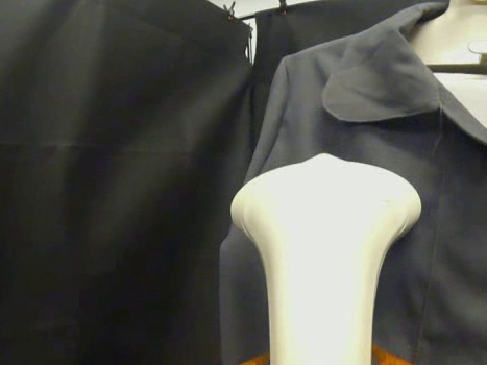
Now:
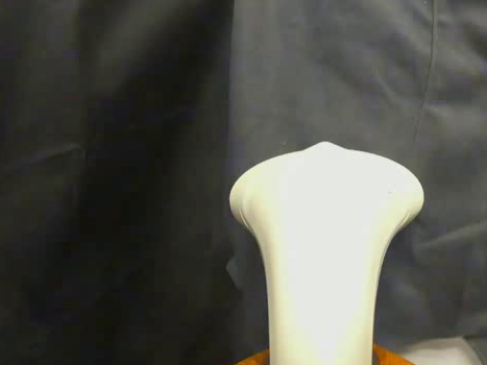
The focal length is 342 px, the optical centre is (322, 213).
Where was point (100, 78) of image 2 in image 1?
[92, 258]
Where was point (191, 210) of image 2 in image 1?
out of view
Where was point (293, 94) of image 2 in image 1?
out of view
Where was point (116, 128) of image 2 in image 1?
[110, 308]
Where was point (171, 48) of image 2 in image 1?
[162, 223]
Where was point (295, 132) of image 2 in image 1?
out of view
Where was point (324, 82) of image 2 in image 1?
out of view
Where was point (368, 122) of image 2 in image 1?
out of view
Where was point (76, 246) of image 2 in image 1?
out of view
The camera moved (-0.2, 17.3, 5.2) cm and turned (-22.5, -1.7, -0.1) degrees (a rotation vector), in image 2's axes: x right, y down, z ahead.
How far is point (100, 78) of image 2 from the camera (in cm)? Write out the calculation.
Match in image 1: (92, 258)
Lens distortion: too large to triangulate
Estimated depth ≈ 49.9 cm
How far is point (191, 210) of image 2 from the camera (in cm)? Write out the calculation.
Match in image 1: out of view, so can't triangulate
Estimated depth ≈ 80.0 cm
